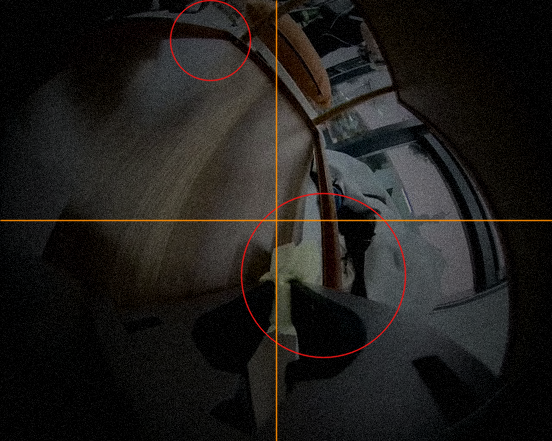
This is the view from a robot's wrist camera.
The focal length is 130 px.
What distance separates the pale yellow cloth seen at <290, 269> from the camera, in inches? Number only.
4.3
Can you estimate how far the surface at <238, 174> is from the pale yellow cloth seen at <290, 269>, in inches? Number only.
3.6
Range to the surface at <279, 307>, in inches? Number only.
3.8
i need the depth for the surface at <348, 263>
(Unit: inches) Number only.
11.1
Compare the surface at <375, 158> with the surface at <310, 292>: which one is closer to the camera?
surface at <310, 292>
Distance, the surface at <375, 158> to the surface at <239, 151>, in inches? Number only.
37.6
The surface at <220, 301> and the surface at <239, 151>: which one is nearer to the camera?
surface at <220, 301>
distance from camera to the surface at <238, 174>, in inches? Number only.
3.9
